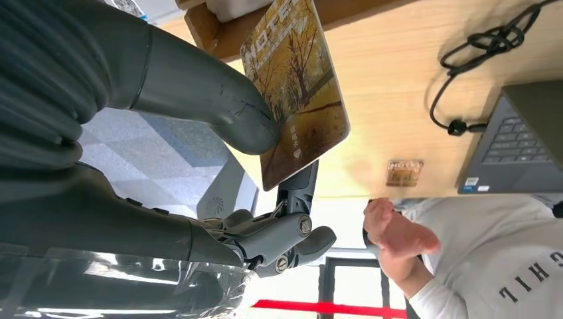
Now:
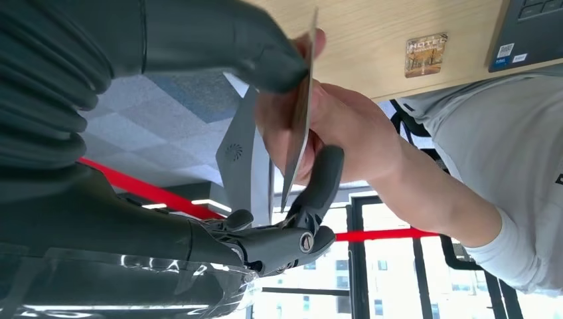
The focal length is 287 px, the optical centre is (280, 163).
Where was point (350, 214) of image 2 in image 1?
[323, 273]
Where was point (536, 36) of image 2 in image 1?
[496, 176]
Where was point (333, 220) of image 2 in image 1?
[305, 279]
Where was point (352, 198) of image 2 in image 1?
[327, 258]
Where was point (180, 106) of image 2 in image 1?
[170, 148]
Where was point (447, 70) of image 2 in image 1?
[422, 186]
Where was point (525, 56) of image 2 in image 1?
[488, 188]
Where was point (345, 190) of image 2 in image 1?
hidden
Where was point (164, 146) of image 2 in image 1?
[144, 182]
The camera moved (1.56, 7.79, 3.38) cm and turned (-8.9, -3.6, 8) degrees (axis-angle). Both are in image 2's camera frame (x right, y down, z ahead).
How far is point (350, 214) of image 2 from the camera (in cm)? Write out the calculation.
Match in image 1: (323, 273)
Lens distortion: small
Corrected for the turn = (323, 273) rotated by (8.9, 3.6, -8) degrees = (351, 218)
Shift in y = 218 - 214 = 4 px, too small to triangulate
Depth ≈ 367.2 cm
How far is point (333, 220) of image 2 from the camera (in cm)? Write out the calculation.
Match in image 1: (305, 279)
Lens distortion: small
Corrected for the turn = (305, 279) rotated by (8.9, 3.6, -8) degrees = (334, 225)
Shift in y = 225 - 220 = 5 px, too small to triangulate
Depth ≈ 374.2 cm
